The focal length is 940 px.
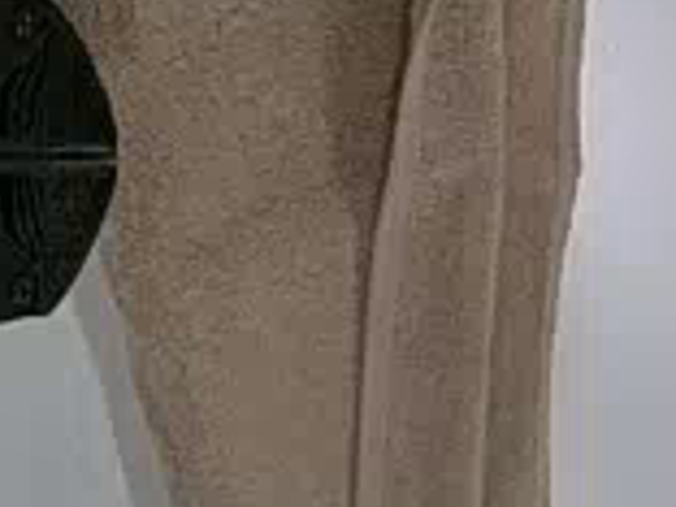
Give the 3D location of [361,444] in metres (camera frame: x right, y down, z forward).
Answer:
(0.010, 0.068, 0.350)

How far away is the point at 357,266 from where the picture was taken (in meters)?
0.305

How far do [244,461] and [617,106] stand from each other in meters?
0.181

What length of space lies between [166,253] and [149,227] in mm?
10

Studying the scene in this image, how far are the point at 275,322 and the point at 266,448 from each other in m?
0.052

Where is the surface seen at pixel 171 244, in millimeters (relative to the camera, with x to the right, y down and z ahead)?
(-47, -3, 274)

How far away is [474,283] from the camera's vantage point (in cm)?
32.1

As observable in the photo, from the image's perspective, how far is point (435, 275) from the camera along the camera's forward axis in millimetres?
314

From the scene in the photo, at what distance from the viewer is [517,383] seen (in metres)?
0.375

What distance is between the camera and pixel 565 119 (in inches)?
12.39

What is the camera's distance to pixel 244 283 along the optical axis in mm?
291

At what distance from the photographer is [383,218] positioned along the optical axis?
0.297 meters

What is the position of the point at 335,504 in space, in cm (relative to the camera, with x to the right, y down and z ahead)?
(0.0, 9.3, 36.2)

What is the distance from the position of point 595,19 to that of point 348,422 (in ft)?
0.543

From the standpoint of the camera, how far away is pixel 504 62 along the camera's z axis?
0.930ft

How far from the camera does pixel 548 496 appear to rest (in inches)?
17.08
